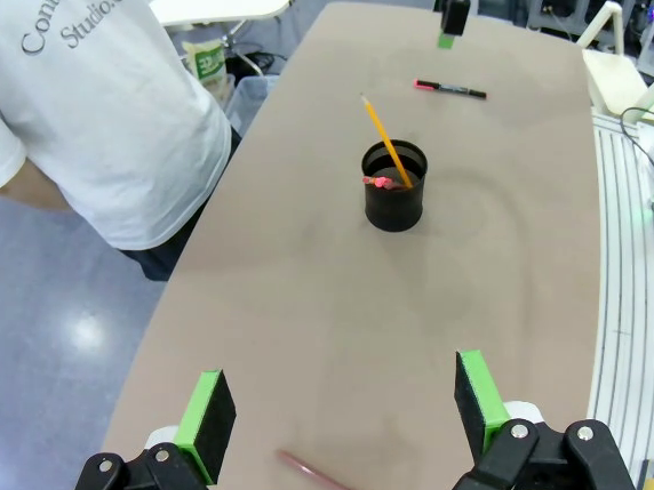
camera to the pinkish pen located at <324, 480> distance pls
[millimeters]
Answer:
429 millimeters
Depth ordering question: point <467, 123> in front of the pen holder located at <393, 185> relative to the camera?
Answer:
nope
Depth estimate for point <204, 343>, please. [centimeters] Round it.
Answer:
53 centimeters
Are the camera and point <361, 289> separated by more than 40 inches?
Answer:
nope
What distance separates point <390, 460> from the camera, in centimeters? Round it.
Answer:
43 centimeters
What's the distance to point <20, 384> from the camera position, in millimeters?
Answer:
1525 millimeters
